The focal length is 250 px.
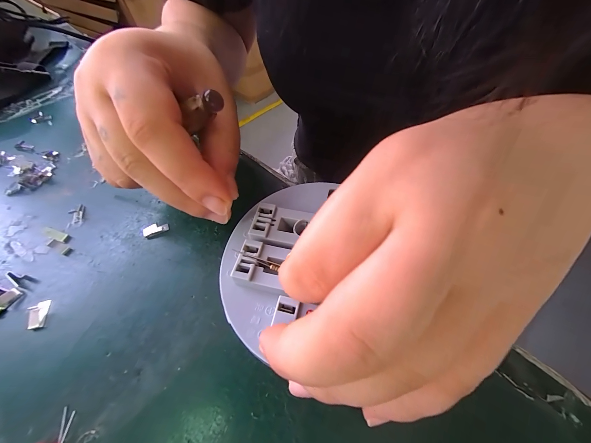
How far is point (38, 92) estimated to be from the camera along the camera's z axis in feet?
0.859

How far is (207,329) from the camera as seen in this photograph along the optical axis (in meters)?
0.124

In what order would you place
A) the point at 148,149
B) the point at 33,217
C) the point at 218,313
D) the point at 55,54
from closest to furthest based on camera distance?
the point at 148,149 → the point at 218,313 → the point at 33,217 → the point at 55,54

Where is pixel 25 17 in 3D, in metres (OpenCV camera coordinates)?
(-0.326, -0.246, 0.301)

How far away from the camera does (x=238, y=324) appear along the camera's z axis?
112mm

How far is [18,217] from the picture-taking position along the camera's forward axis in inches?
6.70

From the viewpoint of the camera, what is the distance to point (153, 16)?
1143mm

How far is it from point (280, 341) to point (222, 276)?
64 millimetres

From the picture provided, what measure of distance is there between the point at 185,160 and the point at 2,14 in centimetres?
40.9

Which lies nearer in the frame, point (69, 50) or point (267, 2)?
point (267, 2)

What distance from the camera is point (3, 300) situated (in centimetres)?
13.3

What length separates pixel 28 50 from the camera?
32.1cm

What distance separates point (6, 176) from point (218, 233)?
0.185m

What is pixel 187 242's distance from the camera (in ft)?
0.506

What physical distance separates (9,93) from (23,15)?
4.84 inches

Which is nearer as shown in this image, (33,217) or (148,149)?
(148,149)

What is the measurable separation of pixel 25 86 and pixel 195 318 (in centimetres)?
33.6

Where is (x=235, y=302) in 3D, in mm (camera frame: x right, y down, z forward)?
(-28, 38, 118)

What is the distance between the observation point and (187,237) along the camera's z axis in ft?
0.514

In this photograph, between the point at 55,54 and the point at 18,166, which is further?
the point at 55,54

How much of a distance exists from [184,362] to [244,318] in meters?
0.035

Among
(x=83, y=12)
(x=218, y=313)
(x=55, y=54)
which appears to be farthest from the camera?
(x=83, y=12)

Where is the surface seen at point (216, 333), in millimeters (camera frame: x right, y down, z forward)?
(-39, 55, 123)
